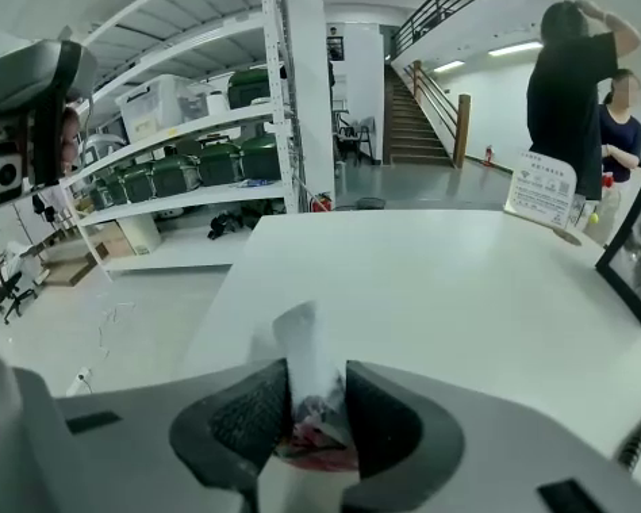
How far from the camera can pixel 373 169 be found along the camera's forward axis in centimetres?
289.6

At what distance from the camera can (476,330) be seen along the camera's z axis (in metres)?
0.123

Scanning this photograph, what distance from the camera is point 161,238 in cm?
168.4

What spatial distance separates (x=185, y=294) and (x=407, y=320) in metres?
1.631

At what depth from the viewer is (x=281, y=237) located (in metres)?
0.256

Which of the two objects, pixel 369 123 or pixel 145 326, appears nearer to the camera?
pixel 145 326

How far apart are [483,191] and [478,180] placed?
0.542 metres

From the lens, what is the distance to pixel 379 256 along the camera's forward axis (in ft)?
0.689

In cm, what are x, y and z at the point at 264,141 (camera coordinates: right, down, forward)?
(-33.3, -68.2, 109.5)

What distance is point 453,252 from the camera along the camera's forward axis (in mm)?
204

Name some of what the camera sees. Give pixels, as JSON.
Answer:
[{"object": "small pale sachet", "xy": [294, 333]}]

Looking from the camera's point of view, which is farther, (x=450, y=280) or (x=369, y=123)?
(x=369, y=123)

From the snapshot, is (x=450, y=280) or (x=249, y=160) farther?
(x=249, y=160)

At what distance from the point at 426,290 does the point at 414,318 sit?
0.036m

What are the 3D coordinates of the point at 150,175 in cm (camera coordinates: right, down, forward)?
(-114.2, -54.9, 108.7)

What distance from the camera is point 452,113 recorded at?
9.494 ft

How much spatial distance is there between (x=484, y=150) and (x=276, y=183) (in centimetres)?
463.4

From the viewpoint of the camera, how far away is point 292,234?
0.260 meters
